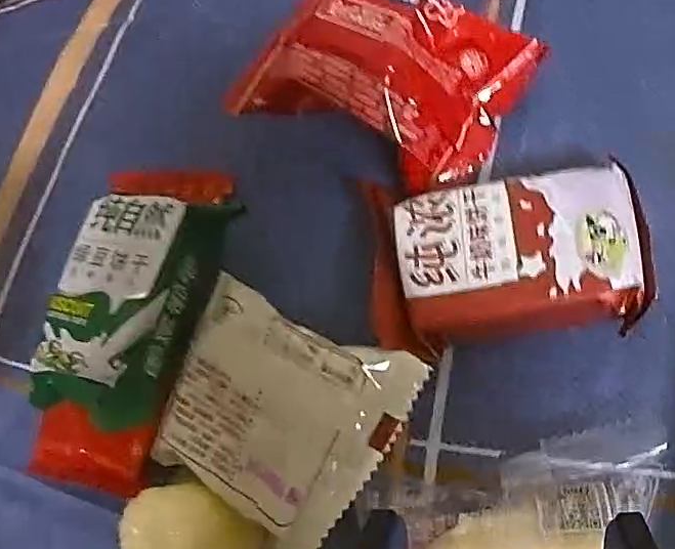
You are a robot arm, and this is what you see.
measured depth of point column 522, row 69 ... 19.0 cm
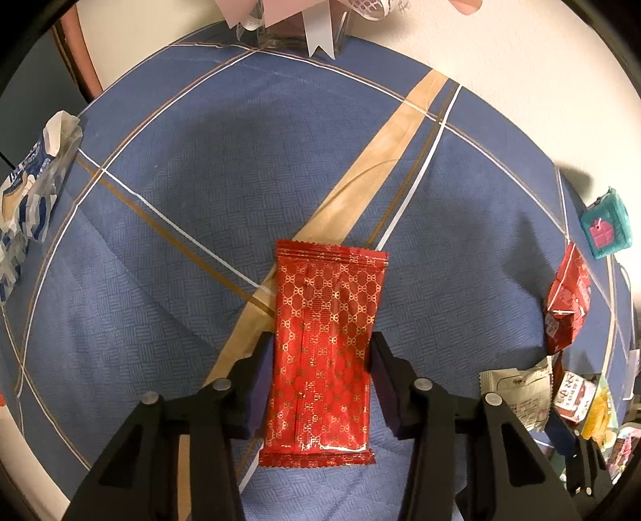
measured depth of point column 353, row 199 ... 15.2 cm
